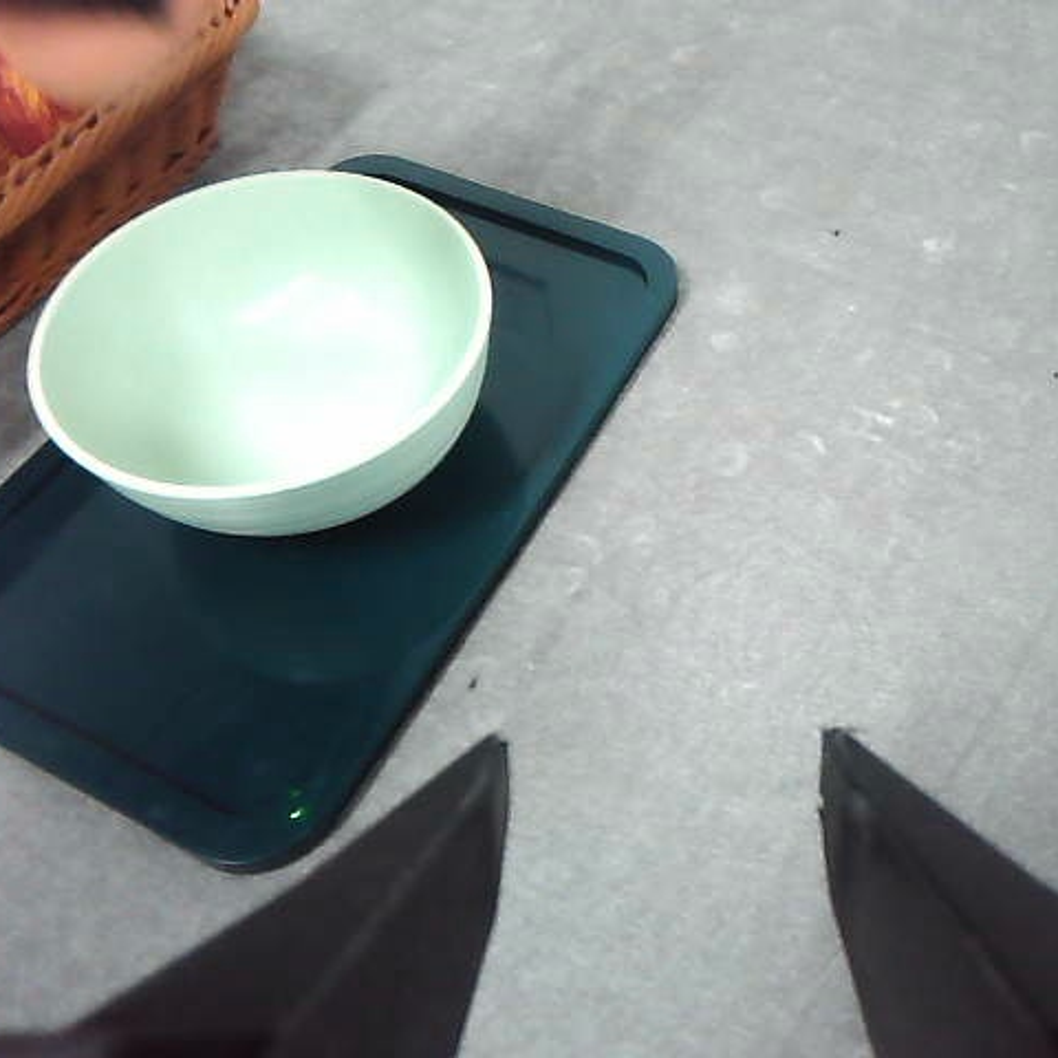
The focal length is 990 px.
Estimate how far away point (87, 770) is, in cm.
27.9
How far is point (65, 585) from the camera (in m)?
0.315
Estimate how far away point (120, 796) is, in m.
0.275
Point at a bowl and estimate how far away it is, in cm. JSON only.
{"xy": [263, 347], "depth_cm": 34.9}
